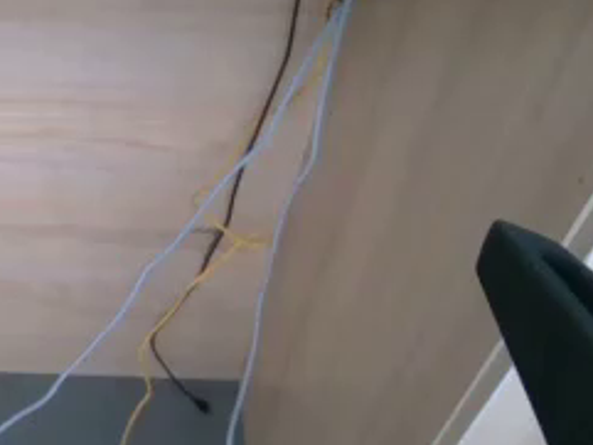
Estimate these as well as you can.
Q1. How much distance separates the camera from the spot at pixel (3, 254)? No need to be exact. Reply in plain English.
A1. About 108 centimetres.

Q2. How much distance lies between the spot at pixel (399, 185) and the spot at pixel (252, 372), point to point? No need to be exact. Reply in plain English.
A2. 57 centimetres or so.

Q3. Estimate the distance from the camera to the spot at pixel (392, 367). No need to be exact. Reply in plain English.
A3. 74 centimetres.

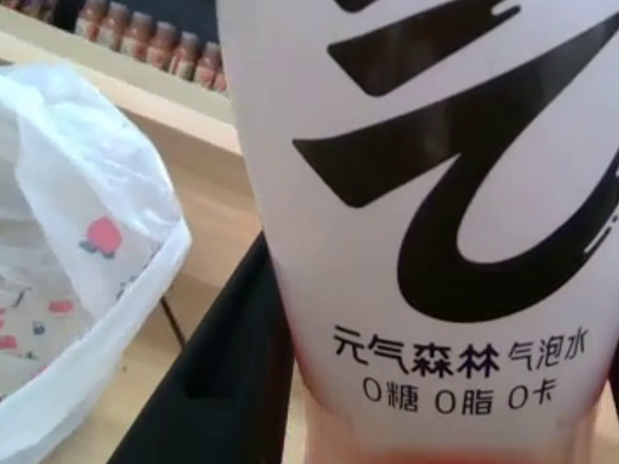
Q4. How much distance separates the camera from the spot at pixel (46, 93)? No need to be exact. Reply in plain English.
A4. About 38 centimetres.

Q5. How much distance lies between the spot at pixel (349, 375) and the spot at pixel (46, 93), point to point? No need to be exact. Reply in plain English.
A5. 36 centimetres or so.

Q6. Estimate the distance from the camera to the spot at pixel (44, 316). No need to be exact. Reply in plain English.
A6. 45 centimetres.

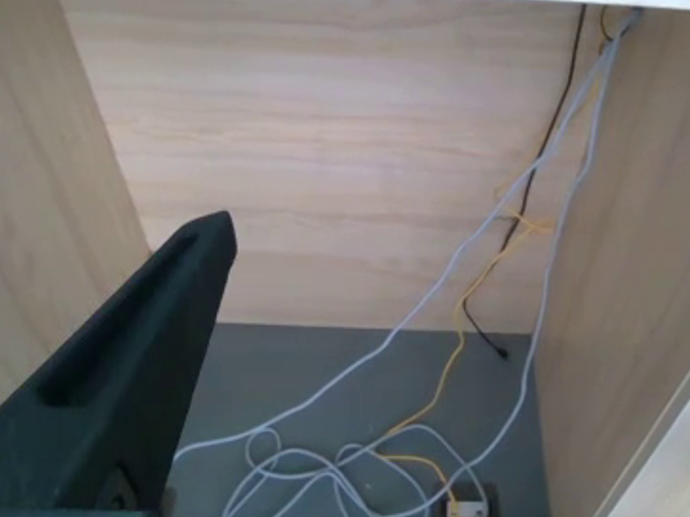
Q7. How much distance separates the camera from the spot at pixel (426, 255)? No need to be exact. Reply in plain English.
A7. About 116 centimetres.

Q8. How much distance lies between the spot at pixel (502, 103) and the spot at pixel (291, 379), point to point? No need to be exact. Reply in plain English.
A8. 67 centimetres or so.

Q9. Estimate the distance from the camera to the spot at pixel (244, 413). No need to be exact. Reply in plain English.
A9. 123 centimetres.

